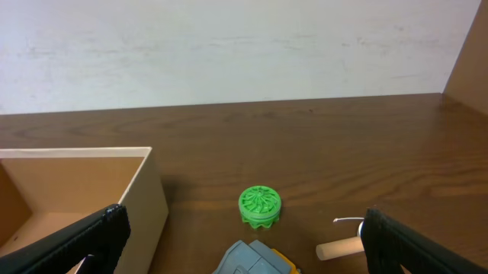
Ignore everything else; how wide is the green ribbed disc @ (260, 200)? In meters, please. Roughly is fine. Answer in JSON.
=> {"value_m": 0.05}
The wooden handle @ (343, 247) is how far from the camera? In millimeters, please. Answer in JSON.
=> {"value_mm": 252}
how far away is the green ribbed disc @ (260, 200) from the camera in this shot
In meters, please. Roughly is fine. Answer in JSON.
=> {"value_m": 0.30}
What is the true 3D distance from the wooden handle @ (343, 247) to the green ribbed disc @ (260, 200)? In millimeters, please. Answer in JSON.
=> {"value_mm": 101}
